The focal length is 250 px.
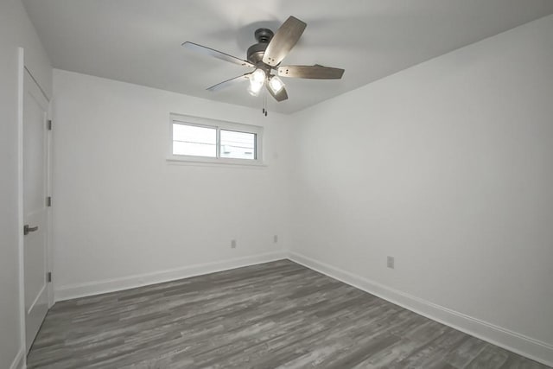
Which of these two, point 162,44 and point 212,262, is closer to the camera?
point 162,44

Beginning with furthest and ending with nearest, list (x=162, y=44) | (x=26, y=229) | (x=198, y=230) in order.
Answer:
(x=198, y=230), (x=162, y=44), (x=26, y=229)

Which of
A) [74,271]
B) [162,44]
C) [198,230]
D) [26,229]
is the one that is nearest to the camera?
[26,229]

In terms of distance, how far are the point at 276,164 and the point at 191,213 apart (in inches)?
63.2

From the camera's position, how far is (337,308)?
2.61 metres

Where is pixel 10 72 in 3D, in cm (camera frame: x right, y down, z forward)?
(-164, -69, 154)

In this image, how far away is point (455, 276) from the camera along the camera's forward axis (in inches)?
89.7

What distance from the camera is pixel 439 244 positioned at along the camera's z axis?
7.88 ft

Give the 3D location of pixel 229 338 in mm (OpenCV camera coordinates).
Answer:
(-390, 1274, 2076)

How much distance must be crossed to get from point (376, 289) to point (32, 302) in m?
3.25

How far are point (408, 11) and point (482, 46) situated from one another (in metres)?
0.89

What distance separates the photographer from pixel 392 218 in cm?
280

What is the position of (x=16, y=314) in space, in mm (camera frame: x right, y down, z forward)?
(-1677, 843, 1619)

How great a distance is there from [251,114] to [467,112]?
9.15 feet

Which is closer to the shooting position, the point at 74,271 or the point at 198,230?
the point at 74,271

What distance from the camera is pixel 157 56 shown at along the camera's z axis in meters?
2.42

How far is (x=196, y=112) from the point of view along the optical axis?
3.53m

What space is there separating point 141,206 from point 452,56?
3721 millimetres

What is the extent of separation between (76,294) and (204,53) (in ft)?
9.50

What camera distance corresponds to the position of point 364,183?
311 cm

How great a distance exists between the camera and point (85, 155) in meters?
2.83

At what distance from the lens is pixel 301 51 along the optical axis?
2.29 meters
